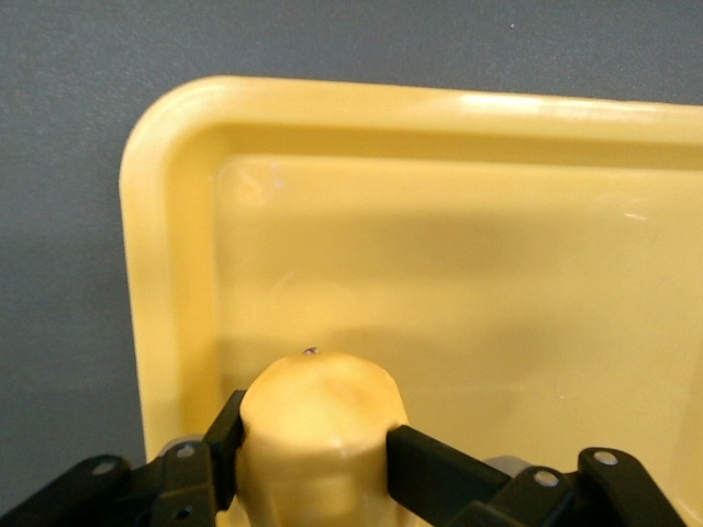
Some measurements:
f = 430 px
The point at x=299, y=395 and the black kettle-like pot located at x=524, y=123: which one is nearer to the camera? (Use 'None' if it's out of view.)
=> None
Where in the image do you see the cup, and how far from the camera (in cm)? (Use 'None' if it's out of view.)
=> None
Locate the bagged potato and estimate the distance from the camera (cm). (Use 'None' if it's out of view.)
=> None
What's the range from the camera to the point at x=190, y=478 (cm)?
=> 10.0 cm, roughly.
The tray floor located at x=439, y=253 from the point at x=553, y=200, distance (cm)? (Use 'None' if it's out of view.)
=> roughly 5.7 cm
Which is at a greater distance from the camera, the point at x=591, y=114 or the point at x=524, y=339?
=> It would be the point at x=524, y=339.
